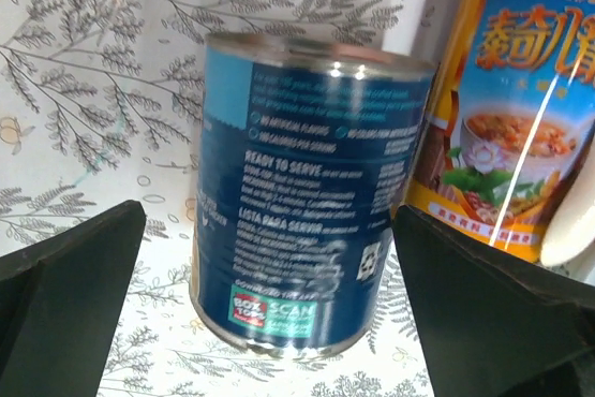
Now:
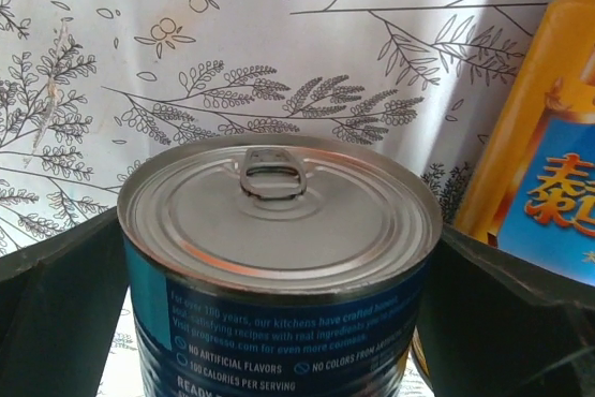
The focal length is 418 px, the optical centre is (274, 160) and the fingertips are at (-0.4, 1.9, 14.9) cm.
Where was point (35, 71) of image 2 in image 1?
out of view
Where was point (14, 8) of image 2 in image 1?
out of view
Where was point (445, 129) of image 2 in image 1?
[421, 33]
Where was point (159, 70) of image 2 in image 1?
out of view
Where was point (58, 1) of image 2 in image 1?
out of view
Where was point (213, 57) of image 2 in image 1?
out of view
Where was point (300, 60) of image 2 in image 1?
out of view
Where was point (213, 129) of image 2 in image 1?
[238, 31]
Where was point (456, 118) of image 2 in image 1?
[429, 24]
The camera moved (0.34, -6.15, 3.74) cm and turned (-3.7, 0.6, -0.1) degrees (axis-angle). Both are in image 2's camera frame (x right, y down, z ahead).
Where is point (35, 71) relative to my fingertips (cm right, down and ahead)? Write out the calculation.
In image 1: out of view, so can't triangulate
Estimated depth ≈ 14.2 cm
Right of the camera = (x − centre x) × depth / focal length = (35 − 274) × 14.2 / 418 = -8.1 cm
Down from the camera = (y − centre y) × depth / focal length = (71 − 160) × 14.2 / 418 = -3.0 cm
From the fingertips = (right, down, depth) − fingertips = (-8.1, -3.0, 14.2) − (-0.4, 1.9, 14.9) = (-7.7, -4.9, -0.7) cm
If I closed now, would that point be between the fingertips? no
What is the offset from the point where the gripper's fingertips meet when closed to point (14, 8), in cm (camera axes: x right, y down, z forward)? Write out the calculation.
In image 1: out of view, so can't triangulate
Estimated depth ≈ 13.4 cm
Right of the camera = (x − centre x) × depth / focal length = (14 − 274) × 13.4 / 418 = -8.3 cm
Down from the camera = (y − centre y) × depth / focal length = (8 − 160) × 13.4 / 418 = -4.9 cm
From the fingertips = (right, down, depth) − fingertips = (-8.3, -4.9, 13.4) − (-0.4, 1.9, 14.9) = (-7.9, -6.8, -1.5) cm
If I closed now, would that point be between the fingertips? no
